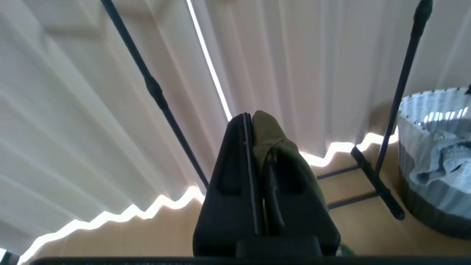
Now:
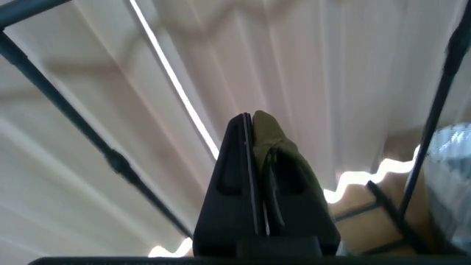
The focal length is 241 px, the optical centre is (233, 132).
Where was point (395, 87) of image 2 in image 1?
[378, 59]
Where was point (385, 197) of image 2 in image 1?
[365, 161]
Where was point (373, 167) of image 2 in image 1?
[358, 138]
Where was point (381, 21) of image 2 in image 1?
out of view
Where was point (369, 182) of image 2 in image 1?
[353, 148]
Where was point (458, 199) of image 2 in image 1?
[417, 146]
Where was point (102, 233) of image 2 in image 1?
[118, 175]
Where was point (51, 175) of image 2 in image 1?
[84, 113]
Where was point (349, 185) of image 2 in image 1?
[336, 153]
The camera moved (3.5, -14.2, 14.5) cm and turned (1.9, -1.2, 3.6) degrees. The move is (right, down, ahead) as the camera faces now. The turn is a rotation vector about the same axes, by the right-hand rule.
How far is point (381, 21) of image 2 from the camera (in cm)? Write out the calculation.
Same point in image 1: out of view, so can't triangulate
Estimated depth ≈ 62.4 cm
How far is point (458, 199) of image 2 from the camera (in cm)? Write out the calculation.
Same point in image 1: (417, 146)
Lens distortion: small
Corrected for the turn = (417, 146) rotated by (-1.9, 1.2, -3.6) degrees = (426, 142)
Disparity in y = 142 - 199 = -57 px
Pixels from centre = 142 - 132 = 10 px
Depth = (focal length × move down - pixels from centre × move ahead) / disparity = (241 × (-14.2) - 10 × 14.5) / (-57) = (-3422.2 - 145) / (-57) = -3567.2 / (-57) = 62.6 cm
